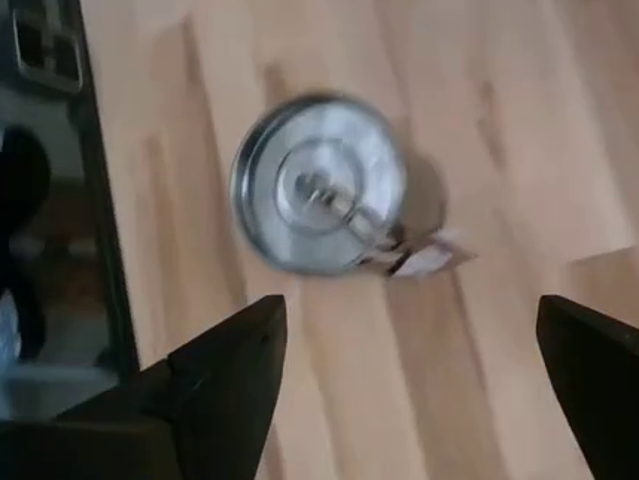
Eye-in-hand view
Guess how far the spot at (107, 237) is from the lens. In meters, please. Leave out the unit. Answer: 0.370
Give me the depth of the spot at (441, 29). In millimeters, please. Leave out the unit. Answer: 268
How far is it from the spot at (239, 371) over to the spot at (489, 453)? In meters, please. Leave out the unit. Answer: 0.223
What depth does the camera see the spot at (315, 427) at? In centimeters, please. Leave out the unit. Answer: 29.6
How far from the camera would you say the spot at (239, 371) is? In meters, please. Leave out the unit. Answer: 0.078
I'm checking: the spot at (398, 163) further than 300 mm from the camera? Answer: no
